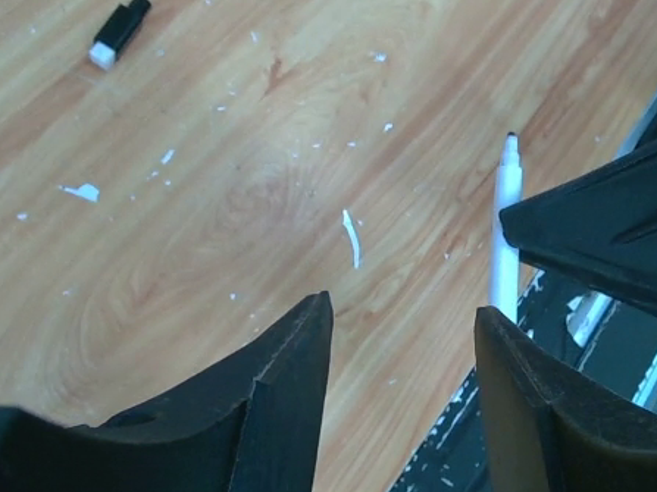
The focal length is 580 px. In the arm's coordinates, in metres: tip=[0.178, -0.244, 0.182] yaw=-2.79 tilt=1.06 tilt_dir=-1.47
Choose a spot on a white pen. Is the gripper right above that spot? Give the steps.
White pen: at (509, 176)
Where the gripper would land: (273, 310)
Gap right in the picture ≈ 0.049 m
Gap up in the picture ≈ 0.047 m
Picture right, in the arm's axes = (cos(yaw), sin(yaw)) = (cos(-2.79), sin(-2.79)) = (-0.939, -0.344)
Picture up, in the arm's axes = (-sin(yaw), cos(yaw)) = (0.344, -0.939)
Move = gap right × picture right + gap up × picture up = 0.049 × (-0.939, -0.344) + 0.047 × (0.344, -0.939) = (-0.030, -0.061) m
Target = tip + move = (0.178, -0.244) + (-0.030, -0.061) = (0.148, -0.305) m
Distance to move = √((-0.030)² + (-0.061)²) = 0.068 m
Lined up (within 0.02 m)? 0.068 ≥ 0.02, so no
